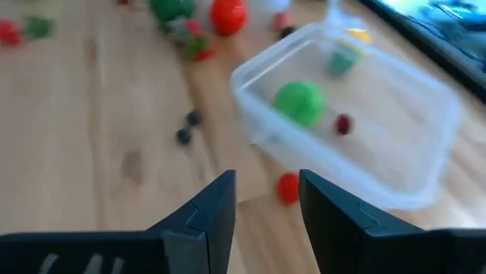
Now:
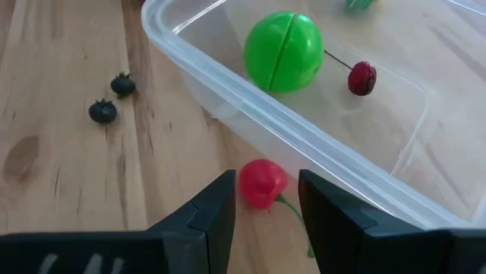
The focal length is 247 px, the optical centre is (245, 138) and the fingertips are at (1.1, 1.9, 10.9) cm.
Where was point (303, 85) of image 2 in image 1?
[311, 124]
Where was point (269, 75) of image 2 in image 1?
[294, 117]
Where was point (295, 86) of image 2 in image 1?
[307, 123]
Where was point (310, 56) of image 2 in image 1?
[316, 108]
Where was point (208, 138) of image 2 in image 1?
[252, 157]
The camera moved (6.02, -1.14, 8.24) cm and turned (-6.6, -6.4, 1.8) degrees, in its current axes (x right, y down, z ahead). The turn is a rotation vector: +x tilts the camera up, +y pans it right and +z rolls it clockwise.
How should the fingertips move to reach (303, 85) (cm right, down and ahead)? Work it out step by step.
Same point in image 1: (311, 124)
Lens distortion: small
Corrected for the turn = (311, 124) rotated by (6.6, 6.4, -1.8) degrees = (342, 91)
Disparity in x = 342 - 303 = 39 px
Pixels from centre = 342 - 245 = 97 px
Depth = (focal length * move right - pixels from centre * move ahead) / disparity = (247 * 6.02 - 97 * 8.24) / 39 = (1486.94 - 799.28) / 39 = 687.66 / 39 = 17.6 cm
Right of the camera = (x - centre x) * depth / focal length = (303 - 245) * 17.6 / 247 = 4.1 cm
Down from the camera = (y - centre y) * depth / focal length = (85 - 138) * 17.6 / 247 = -3.8 cm
Offset = (right, down, depth) - fingertips = (4.1, -3.8, 17.6) - (1.1, 1.9, 10.9) = (3.0, -5.7, 6.7) cm
Would closing now pinch that exact spot? no
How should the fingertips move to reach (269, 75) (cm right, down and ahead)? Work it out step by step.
Same point in image 1: (294, 117)
Lens distortion: small
Corrected for the turn = (294, 117) rotated by (6.6, 6.4, -1.8) degrees = (323, 85)
Disparity in x = 323 - 269 = 54 px
Pixels from centre = 323 - 245 = 78 px
Depth = (focal length * move right - pixels from centre * move ahead) / disparity = (247 * 6.02 - 78 * 8.24) / 54 = (1486.94 - 642.72) / 54 = 844.22 / 54 = 15.6 cm
Right of the camera = (x - centre x) * depth / focal length = (269 - 245) * 15.6 / 247 = 1.5 cm
Down from the camera = (y - centre y) * depth / focal length = (75 - 138) * 15.6 / 247 = -4.0 cm
Offset = (right, down, depth) - fingertips = (1.5, -4.0, 15.6) - (1.1, 1.9, 10.9) = (0.4, -5.9, 4.7) cm
Would closing now pinch that exact spot? no
